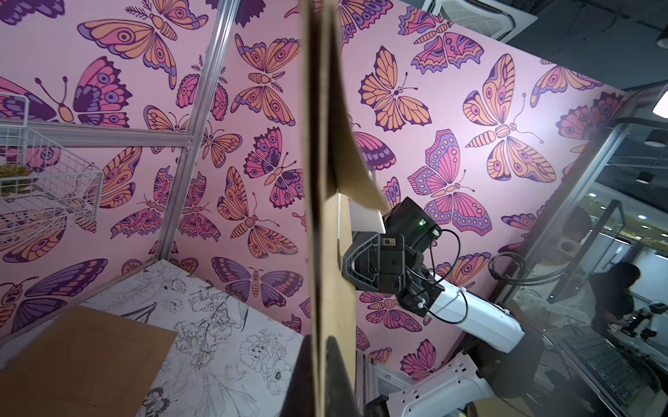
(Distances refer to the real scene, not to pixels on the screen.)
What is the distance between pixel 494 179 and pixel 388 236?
53.2 centimetres

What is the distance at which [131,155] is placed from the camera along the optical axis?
0.602 m

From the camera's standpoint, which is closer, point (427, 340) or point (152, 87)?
point (152, 87)

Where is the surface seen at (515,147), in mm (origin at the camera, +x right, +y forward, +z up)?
(474, 689, 150)

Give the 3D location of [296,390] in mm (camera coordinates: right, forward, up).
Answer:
(-10, 68, -46)

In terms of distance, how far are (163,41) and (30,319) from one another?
0.645m

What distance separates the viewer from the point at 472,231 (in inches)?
29.40

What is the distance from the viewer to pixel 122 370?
19.91 inches

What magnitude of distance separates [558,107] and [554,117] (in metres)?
0.024

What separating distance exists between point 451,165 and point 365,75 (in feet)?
1.086

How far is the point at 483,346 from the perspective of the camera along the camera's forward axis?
0.503 metres

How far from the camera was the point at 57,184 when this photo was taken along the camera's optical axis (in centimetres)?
46.4

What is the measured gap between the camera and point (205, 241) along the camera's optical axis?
851 millimetres

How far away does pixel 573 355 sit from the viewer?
0.578 metres

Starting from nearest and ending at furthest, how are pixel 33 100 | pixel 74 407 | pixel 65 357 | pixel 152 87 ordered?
pixel 33 100, pixel 74 407, pixel 65 357, pixel 152 87

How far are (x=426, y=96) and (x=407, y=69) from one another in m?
0.085

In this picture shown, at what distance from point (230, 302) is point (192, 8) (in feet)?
2.538

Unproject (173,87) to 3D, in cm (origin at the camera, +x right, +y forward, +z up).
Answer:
(-42.2, 64.3, 29.8)

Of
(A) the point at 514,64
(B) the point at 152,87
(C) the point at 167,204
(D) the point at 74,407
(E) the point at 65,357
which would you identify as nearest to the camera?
(D) the point at 74,407

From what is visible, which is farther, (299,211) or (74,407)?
(299,211)

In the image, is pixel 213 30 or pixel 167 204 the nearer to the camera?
pixel 213 30

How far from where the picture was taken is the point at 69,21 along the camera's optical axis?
0.392 metres

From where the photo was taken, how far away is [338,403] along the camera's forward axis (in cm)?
6.4
